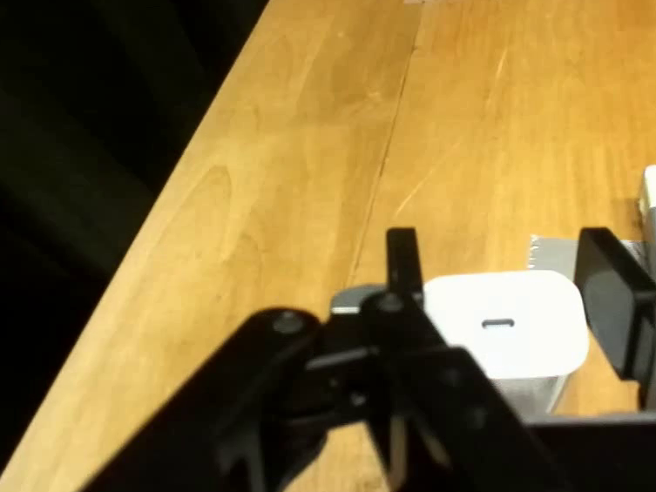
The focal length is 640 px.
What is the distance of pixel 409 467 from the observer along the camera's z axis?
0.089m

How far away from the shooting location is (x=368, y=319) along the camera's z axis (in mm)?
121

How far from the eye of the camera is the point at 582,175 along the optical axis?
367 millimetres

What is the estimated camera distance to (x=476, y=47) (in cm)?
48.4

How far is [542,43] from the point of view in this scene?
18.34 inches

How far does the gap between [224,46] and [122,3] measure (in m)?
0.103

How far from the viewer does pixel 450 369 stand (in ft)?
0.314

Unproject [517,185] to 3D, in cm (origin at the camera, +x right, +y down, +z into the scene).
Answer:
(11.4, -3.7, 37.5)

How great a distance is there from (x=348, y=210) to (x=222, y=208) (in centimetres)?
8.7

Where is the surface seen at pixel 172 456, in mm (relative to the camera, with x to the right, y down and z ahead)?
(-21, 28, 89)

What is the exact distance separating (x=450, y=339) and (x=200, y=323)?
22.9cm

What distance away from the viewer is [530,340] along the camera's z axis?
15.8 cm

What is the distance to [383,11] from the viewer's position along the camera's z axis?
55.5cm

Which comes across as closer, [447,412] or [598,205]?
[447,412]

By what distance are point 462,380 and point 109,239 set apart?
0.368 metres

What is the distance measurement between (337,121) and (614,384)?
0.270m

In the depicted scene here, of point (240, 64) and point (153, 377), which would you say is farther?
point (240, 64)

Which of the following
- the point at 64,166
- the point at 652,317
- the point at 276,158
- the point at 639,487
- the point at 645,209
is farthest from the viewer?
the point at 276,158

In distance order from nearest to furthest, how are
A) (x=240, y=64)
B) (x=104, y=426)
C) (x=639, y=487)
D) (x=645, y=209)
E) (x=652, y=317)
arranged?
(x=639, y=487) < (x=652, y=317) < (x=645, y=209) < (x=104, y=426) < (x=240, y=64)

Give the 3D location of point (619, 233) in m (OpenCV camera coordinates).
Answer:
(0.158, -0.007, 0.331)

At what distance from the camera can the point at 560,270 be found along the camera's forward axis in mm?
326

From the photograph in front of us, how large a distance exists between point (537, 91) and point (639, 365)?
1.108ft

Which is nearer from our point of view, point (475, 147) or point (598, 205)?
point (598, 205)
